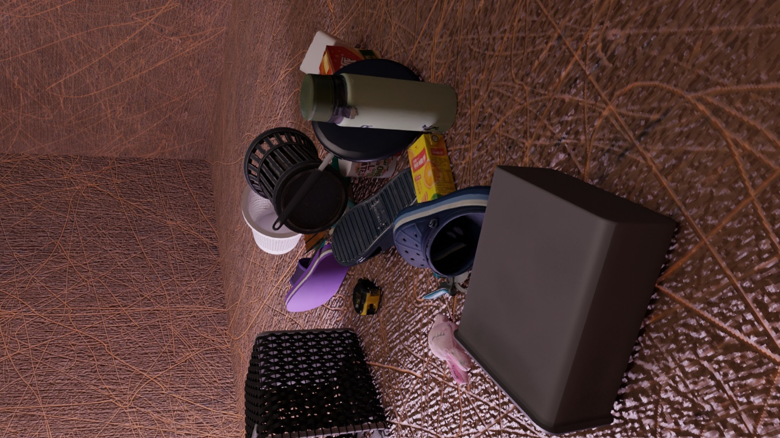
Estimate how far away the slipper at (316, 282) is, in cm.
132.0
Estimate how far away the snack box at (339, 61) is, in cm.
104.1
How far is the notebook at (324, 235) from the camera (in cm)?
133.8
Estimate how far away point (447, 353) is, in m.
0.807
